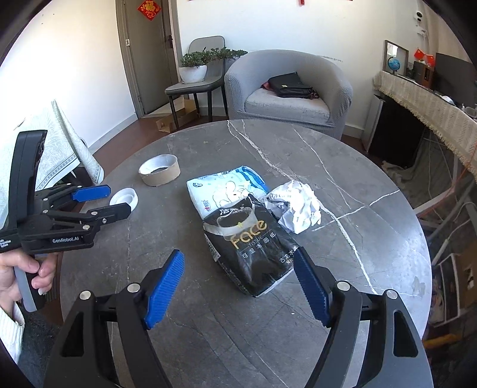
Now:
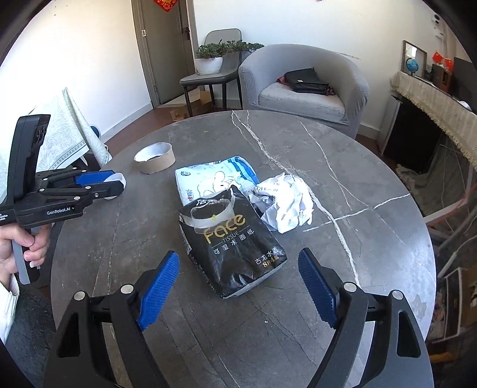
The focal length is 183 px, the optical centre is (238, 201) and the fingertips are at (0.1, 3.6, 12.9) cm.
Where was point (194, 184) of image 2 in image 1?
[209, 194]
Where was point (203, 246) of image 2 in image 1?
[232, 252]
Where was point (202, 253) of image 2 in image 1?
[231, 258]
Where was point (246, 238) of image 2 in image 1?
[269, 240]
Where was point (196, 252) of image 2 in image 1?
[225, 259]
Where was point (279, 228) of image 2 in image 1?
[295, 229]
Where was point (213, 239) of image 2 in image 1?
[240, 244]
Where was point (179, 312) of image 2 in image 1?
[211, 317]
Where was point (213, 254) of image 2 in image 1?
[242, 258]
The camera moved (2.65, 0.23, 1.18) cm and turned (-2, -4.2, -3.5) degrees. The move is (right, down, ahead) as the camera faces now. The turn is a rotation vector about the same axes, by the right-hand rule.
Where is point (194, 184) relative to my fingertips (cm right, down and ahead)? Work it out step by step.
Same point in image 1: (209, 194)
Lens distortion: small
Corrected for the turn = (209, 194) rotated by (2, 4.2, 3.5) degrees = (223, 186)
Shift in x = 223 - 194 = 29 px
Pixels from centre = 223 - 238 = -15 px
Depth = (focal length * move right - pixels from centre * move ahead) / shift = (183 * 2.65 - (-15) * 1.18) / 29 = (484.95 - (-17.7)) / 29 = 502.65 / 29 = 17.3 cm
Right of the camera = (x - centre x) * depth / focal length = (194 - 238) * 17.3 / 183 = -4.2 cm
Down from the camera = (y - centre y) * depth / focal length = (184 - 201) * 17.3 / 183 = -1.6 cm
Offset = (right, down, depth) - fingertips = (-4.2, -1.6, 17.3) - (0.1, 3.6, 12.9) = (-4.3, -5.2, 4.4) cm
Is that point where the fingertips would close? no
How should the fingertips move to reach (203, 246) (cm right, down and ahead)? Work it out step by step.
Same point in image 1: (232, 252)
Lens distortion: small
Corrected for the turn = (232, 252) rotated by (2, 4.2, 3.5) degrees = (243, 245)
Shift in x = 243 - 203 = 40 px
Pixels from centre = 243 - 238 = 5 px
Depth = (focal length * move right - pixels from centre * move ahead) / shift = (183 * 2.65 - 5 * 1.18) / 40 = (484.95 - 5.9) / 40 = 479.05 / 40 = 12.0 cm
Right of the camera = (x - centre x) * depth / focal length = (203 - 238) * 12.0 / 183 = -2.3 cm
Down from the camera = (y - centre y) * depth / focal length = (246 - 201) * 12.0 / 183 = 3.0 cm
Offset = (right, down, depth) - fingertips = (-2.3, 3.0, 12.0) - (0.1, 3.6, 12.9) = (-2.4, -0.6, -0.9) cm
Is that point where the fingertips would close? maybe
